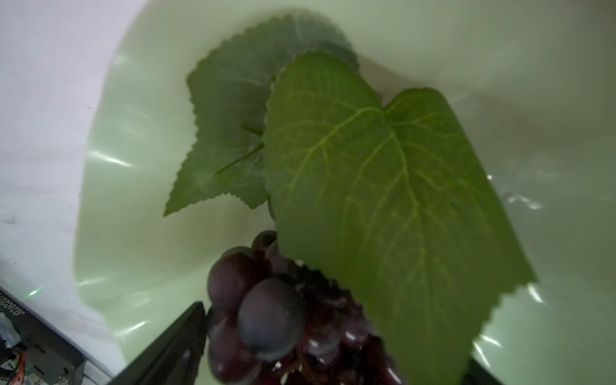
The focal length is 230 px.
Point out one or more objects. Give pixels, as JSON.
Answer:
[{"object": "pale green dish", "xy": [141, 201]}]

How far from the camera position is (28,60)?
0.461 ft

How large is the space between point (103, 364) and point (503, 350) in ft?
1.102

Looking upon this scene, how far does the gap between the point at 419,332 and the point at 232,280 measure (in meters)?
0.063

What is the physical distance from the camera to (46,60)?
0.449ft

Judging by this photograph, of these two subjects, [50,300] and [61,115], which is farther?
[50,300]

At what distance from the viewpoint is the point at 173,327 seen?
78 mm

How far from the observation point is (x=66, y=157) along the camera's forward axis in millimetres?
158

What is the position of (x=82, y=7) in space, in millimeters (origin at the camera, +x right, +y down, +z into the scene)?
(-123, -95, 120)

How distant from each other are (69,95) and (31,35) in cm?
3.8

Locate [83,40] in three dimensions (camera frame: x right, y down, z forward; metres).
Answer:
(-0.128, -0.081, 0.126)

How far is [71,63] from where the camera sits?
0.133 m

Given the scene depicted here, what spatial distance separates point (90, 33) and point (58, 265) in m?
0.190

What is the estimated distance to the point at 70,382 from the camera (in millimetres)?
247

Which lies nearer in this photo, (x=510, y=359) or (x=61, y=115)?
(x=510, y=359)

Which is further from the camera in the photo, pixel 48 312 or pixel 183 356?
pixel 48 312

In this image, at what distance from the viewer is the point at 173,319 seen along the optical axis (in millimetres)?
171

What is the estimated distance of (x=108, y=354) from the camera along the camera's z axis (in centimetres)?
22.7
